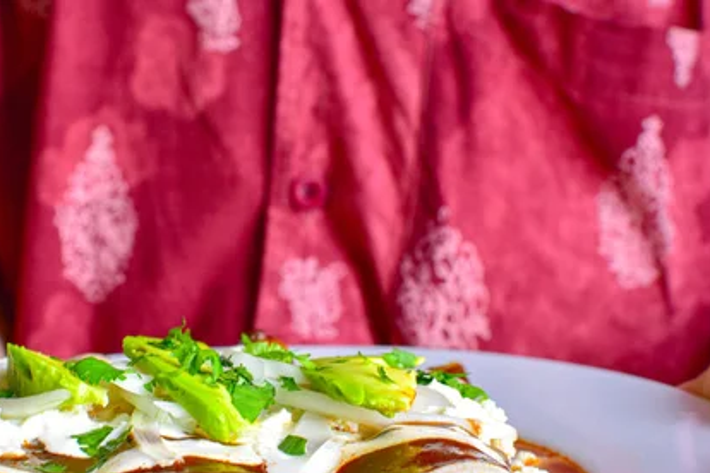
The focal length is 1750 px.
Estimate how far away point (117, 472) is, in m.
0.477
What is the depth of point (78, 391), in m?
0.517
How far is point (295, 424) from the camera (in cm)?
51.2
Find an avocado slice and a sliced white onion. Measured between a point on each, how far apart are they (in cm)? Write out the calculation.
Avocado slice: pixel (364, 383), depth ~ 51.4 cm
Sliced white onion: pixel (330, 407), depth ~ 51.0 cm
Gap in the image plane ~ 1.2 cm
Depth gap = 51.4 - 51.0 = 0.4 cm
Distance = sqrt(gap in the image plane**2 + depth gap**2) = sqrt(1.2**2 + 0.4**2) = 1.3 cm
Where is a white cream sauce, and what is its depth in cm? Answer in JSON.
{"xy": [177, 441], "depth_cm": 49.5}
